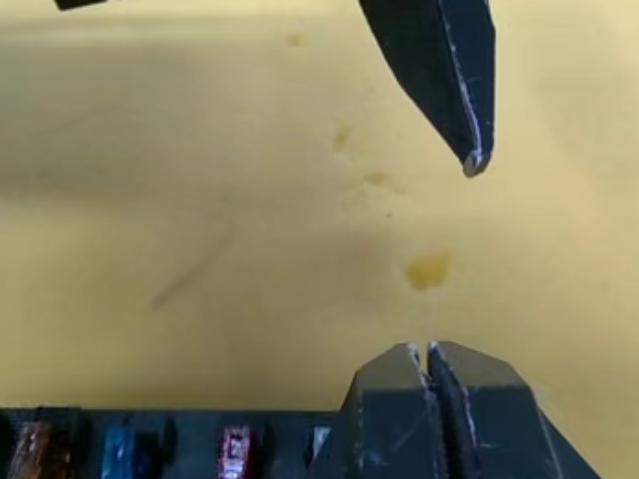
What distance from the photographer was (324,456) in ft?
0.24

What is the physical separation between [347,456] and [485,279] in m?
0.11

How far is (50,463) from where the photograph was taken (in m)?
0.12

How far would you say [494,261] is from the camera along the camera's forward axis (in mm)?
180

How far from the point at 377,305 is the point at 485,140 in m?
0.07

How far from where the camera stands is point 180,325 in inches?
6.84

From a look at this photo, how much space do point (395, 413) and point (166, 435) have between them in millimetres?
62

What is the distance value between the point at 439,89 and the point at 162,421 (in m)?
0.07

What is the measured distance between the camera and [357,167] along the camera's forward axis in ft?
0.67

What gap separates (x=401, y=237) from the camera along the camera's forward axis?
0.19 metres

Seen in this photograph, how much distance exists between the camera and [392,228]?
190 millimetres

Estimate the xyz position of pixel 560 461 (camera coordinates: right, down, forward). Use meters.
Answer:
(0.024, 0.022, 0.068)

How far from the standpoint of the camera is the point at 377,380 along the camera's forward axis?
3.21 inches

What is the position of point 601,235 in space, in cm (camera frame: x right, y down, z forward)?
(7.3, -0.1, 18.3)

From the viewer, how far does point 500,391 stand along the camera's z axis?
7.7 centimetres

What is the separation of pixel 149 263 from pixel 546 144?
11.6 centimetres

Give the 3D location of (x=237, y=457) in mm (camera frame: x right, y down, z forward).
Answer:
(-13, 36, 116)
